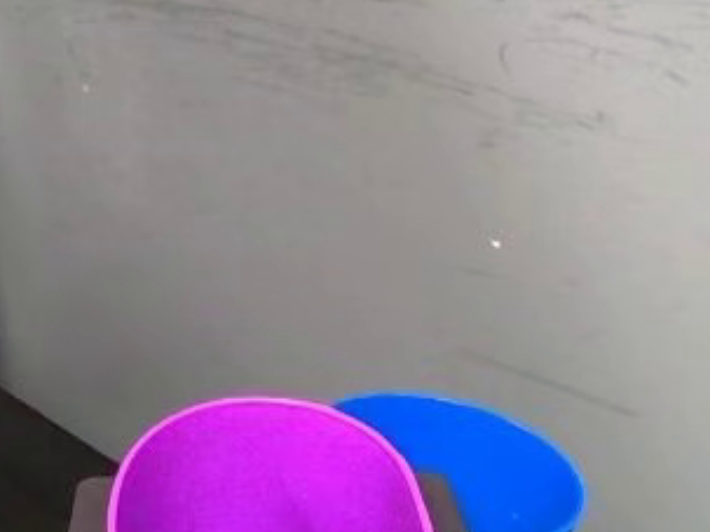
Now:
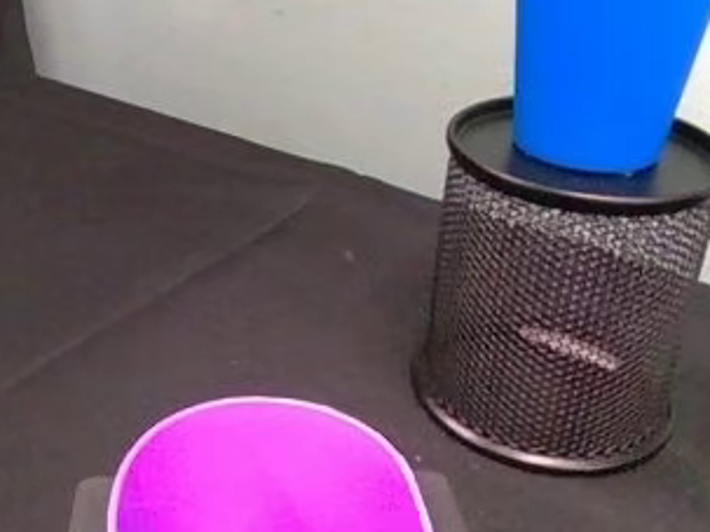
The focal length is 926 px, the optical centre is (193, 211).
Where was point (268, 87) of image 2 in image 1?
[194, 281]
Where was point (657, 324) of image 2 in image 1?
out of view
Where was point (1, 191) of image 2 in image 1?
out of view
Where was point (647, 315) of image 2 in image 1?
out of view
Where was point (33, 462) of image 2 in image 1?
out of view
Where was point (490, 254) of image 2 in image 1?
out of view
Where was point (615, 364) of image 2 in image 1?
out of view
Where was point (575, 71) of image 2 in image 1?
out of view
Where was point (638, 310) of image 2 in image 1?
out of view
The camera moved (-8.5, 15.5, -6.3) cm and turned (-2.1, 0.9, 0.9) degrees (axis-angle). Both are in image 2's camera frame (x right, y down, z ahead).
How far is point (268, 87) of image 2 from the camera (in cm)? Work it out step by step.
Same point in image 1: (194, 281)
Lens distortion: small
With the camera's turn undone = (194, 281) rotated by (2.1, -0.9, -0.9) degrees = (180, 247)
Shift in y = 247 - 87 = 160 px
Pixels from centre = 247 - 211 = 36 px
Depth = (focal length · move down - pixels from centre · move ahead) / shift = (926 · 15.5 - 36 · (-6.3)) / 160 = (14353 - (-226.8)) / 160 = 14579.8 / 160 = 91.1 cm
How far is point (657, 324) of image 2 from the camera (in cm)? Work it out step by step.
Same point in image 1: out of view, so can't triangulate
Estimated depth ≈ 27.3 cm
